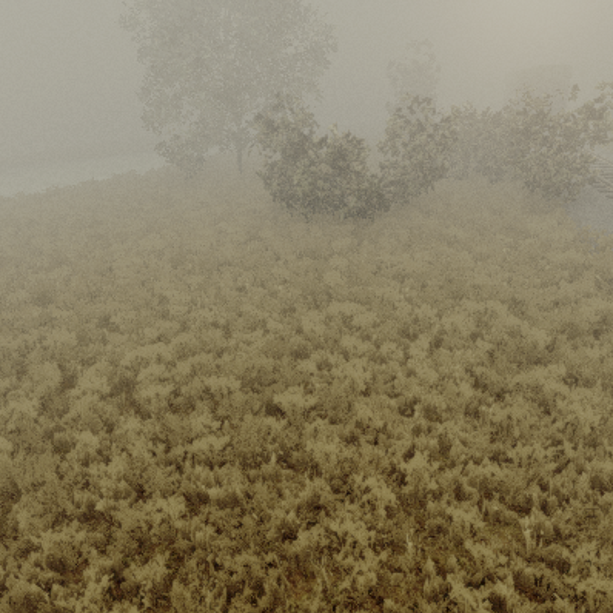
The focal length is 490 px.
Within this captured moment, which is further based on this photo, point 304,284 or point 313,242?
point 313,242

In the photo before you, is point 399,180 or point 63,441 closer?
point 63,441

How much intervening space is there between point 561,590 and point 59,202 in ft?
94.8

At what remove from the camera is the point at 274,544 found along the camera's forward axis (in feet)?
18.0

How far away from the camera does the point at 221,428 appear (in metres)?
7.90

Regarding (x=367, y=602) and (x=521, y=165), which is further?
(x=521, y=165)

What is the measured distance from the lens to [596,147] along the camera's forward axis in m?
33.9

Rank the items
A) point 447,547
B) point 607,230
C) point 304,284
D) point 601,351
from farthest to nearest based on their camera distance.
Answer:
point 607,230
point 304,284
point 601,351
point 447,547

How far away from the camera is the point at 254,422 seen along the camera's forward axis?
707cm

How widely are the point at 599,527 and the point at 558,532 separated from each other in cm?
67

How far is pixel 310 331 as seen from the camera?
10161mm

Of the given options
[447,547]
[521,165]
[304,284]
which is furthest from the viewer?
[521,165]

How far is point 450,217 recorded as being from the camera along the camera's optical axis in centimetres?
1858

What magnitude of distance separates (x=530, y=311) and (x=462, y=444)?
4.41 meters

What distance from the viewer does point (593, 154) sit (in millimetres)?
28243

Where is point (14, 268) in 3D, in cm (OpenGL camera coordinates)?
(-982, 123, -1620)

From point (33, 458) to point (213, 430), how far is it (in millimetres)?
2585

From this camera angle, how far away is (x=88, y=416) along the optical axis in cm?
762

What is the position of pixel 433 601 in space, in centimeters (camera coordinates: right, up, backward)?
(129, -304, -498)

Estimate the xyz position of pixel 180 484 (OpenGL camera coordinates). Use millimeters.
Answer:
(-1658, -2346, -6293)

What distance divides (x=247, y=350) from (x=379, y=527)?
16.3 feet
